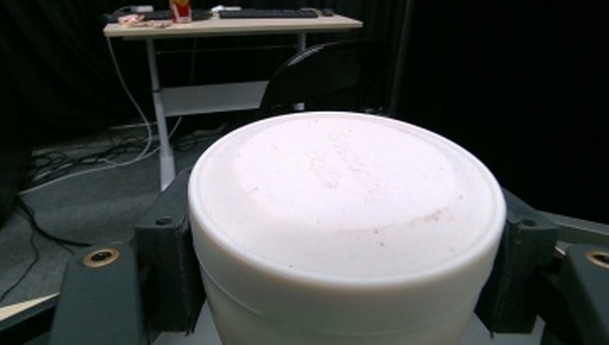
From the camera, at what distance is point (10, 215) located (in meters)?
1.499

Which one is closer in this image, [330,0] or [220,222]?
[220,222]

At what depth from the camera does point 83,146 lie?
1.988 m

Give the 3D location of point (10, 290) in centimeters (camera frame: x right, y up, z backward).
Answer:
(-95.6, -38.3, -116.4)

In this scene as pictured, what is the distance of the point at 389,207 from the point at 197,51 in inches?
73.25

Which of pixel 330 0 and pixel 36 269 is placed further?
pixel 330 0

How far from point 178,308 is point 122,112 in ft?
6.797

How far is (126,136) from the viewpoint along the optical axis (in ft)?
6.709

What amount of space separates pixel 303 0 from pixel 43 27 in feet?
4.009

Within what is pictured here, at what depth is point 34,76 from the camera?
168.2 cm

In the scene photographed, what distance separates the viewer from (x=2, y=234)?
1.396 meters

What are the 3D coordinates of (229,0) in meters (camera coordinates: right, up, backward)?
(-0.365, 0.833, -1.760)

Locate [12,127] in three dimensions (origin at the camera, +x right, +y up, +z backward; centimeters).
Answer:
(-128.9, 19.8, -157.5)

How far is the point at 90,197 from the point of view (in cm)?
162.0

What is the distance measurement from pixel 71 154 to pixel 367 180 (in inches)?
87.74

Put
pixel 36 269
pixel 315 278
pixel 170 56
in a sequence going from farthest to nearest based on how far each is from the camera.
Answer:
pixel 170 56 > pixel 36 269 > pixel 315 278

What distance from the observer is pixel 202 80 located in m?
1.849

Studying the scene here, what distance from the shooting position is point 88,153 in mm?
1947

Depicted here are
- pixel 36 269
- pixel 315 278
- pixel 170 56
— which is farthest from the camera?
pixel 170 56

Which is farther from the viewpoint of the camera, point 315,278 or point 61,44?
point 61,44

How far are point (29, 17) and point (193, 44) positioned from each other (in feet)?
2.315

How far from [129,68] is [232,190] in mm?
2000

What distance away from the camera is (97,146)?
6.579ft
